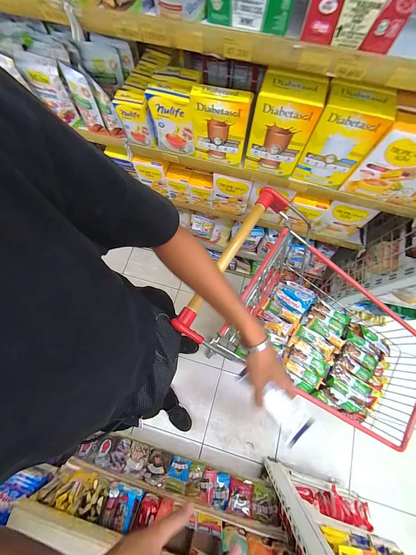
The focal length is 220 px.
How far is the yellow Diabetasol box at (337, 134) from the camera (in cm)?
54.9
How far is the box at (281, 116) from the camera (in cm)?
55.7
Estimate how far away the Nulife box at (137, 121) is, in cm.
62.4
